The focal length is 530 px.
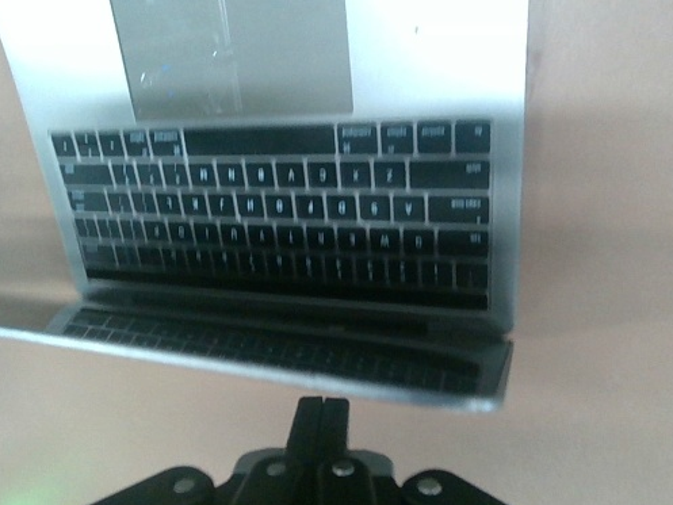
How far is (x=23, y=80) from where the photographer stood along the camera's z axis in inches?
12.99

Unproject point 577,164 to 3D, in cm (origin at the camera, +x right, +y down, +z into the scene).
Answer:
(11.8, -4.3, 24.9)

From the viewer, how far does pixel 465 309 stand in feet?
0.94

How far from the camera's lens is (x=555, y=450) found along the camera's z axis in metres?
0.31

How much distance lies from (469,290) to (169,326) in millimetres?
188

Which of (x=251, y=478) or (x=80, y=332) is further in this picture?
(x=80, y=332)

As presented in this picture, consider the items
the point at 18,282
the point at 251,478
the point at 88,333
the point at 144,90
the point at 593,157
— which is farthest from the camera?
the point at 18,282

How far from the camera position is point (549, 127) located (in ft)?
0.81

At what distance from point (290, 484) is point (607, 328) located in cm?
22.4

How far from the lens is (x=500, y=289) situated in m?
0.28

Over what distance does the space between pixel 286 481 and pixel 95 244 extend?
0.29 meters

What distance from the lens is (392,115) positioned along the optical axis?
26.0 centimetres

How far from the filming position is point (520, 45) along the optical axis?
22.9 cm

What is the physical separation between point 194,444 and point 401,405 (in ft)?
0.58

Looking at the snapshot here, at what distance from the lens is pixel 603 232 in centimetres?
25.7

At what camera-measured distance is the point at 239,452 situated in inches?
15.77

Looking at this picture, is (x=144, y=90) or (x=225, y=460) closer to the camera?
(x=144, y=90)

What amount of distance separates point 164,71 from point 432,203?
166mm

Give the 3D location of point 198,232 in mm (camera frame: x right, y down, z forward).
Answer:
(-85, -13, 328)

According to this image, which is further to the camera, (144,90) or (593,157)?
(144,90)

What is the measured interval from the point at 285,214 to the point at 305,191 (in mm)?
20

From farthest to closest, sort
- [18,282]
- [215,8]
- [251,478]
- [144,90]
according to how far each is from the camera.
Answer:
[18,282] → [144,90] → [215,8] → [251,478]

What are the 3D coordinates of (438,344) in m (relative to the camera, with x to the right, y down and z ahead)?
(0.058, 0.052, 0.295)
